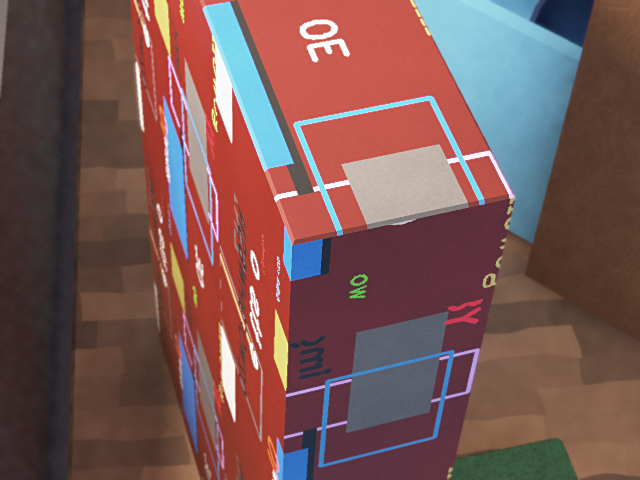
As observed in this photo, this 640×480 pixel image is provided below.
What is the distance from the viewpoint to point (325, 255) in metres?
0.313

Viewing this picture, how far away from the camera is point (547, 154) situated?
0.631m

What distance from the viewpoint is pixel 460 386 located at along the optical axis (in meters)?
0.377

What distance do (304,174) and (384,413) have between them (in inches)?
3.40

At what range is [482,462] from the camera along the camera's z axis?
58.0 centimetres

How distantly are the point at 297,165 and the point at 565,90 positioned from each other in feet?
0.996

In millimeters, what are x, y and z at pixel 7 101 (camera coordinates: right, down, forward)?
(-118, -52, 528)

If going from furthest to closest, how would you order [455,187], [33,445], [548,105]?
[548,105] → [33,445] → [455,187]

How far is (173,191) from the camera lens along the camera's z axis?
48.5 cm

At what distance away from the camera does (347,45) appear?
345 millimetres

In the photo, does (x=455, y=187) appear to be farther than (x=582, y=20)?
No

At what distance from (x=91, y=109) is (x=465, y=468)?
0.948ft

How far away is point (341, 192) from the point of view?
31.5 cm

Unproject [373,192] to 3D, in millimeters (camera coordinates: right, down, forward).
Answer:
(12, -11, 316)

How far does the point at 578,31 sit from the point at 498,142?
0.134 meters

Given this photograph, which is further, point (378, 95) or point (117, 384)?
point (117, 384)

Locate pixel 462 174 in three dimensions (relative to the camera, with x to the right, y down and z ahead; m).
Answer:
(0.032, -0.015, 0.320)

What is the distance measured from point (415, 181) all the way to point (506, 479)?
0.285 meters

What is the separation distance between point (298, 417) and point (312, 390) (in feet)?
0.039

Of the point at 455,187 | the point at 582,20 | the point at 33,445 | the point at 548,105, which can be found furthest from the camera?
the point at 582,20

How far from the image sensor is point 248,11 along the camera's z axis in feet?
1.153

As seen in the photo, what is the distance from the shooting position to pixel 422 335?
351 millimetres

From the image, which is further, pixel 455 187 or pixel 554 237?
pixel 554 237
